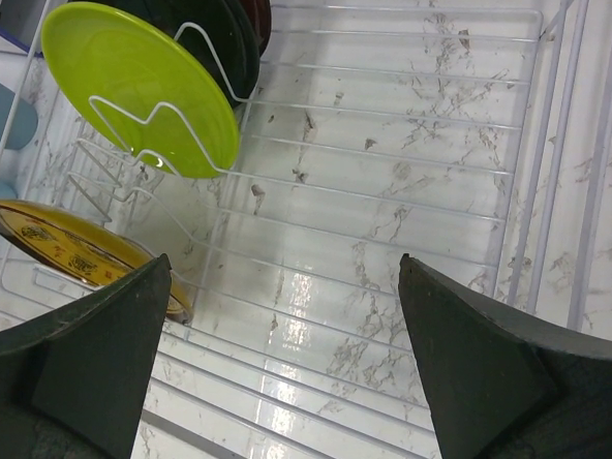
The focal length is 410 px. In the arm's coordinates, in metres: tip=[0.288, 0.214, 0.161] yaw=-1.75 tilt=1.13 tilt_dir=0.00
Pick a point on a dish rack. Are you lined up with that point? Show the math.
Dish rack: pixel (399, 117)
Where the gripper would land, going straight down: (359, 285)
Offset right in the picture: about 0.035 m
Offset up in the picture: about 0.119 m
Picture right, in the arm's axes = (cos(yaw), sin(yaw)) = (cos(-1.75), sin(-1.75)) = (-0.178, -0.984)
Picture up, in the arm's axes = (-sin(yaw), cos(yaw)) = (0.984, -0.178)
Move = offset right * picture right + offset up * picture up = 0.035 * (-0.178, -0.984) + 0.119 * (0.984, -0.178) = (0.111, -0.056) m
Target = tip + move = (0.288, 0.214) + (0.111, -0.056) = (0.399, 0.158) m
Distance to move = sqrt(0.111^2 + (-0.056)^2) = 0.124 m
Lined up (within 0.02 m)? 0.124 >= 0.02, so no
